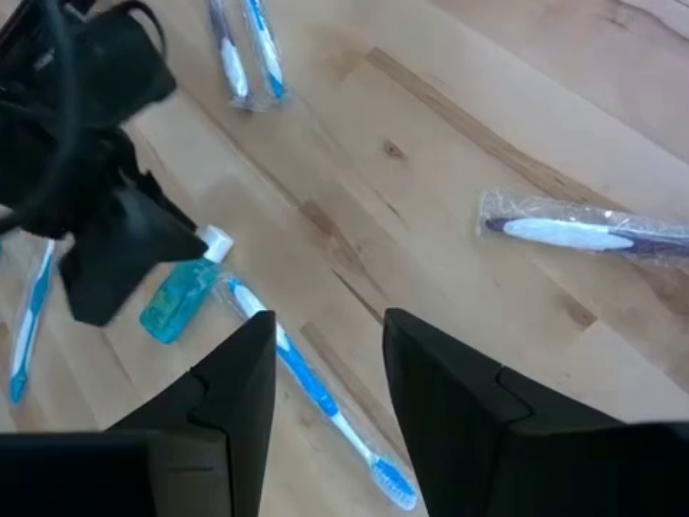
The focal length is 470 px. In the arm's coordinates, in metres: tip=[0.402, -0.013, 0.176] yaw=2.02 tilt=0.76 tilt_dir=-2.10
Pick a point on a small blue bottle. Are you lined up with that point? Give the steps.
Small blue bottle: pixel (175, 302)
Spot straight below the gripper: (463, 357)
Gap right in the image ≈ -0.190 m
Gap up in the image ≈ 0.042 m
Image right, in the arm's axes = (cos(yaw), sin(yaw)) = (cos(2.02), sin(2.02)) = (-0.434, 0.901)
Image up, in the arm's axes = (-sin(yaw), cos(yaw)) = (-0.901, -0.434)
Move = gap right × image right + gap up × image up = -0.190 × (-0.434, 0.901) + 0.042 × (-0.901, -0.434) = (0.045, -0.189) m
Target = tip + move = (0.402, -0.013) + (0.045, -0.189) = (0.447, -0.202) m
Length of the move = √(0.045² + (-0.189)²) = 0.194 m
Lined up (within 0.02 m)? 0.194 ≥ 0.02, so no
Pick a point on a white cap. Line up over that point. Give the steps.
White cap: pixel (217, 239)
Spot straight below the gripper: (463, 357)
Gap right in the image ≈ -0.159 m
Gap up in the image ≈ 0.085 m
Image right, in the arm's axes = (cos(yaw), sin(yaw)) = (cos(2.02), sin(2.02)) = (-0.434, 0.901)
Image up, in the arm's axes = (-sin(yaw), cos(yaw)) = (-0.901, -0.434)
Move = gap right × image right + gap up × image up = -0.159 × (-0.434, 0.901) + 0.085 × (-0.901, -0.434) = (-0.008, -0.180) m
Target = tip + move = (0.402, -0.013) + (-0.008, -0.180) = (0.394, -0.193) m
Length of the move = √((-0.008)² + (-0.180)²) = 0.180 m
Already lined up (within 0.02 m)? 0.180 ≥ 0.02, so no
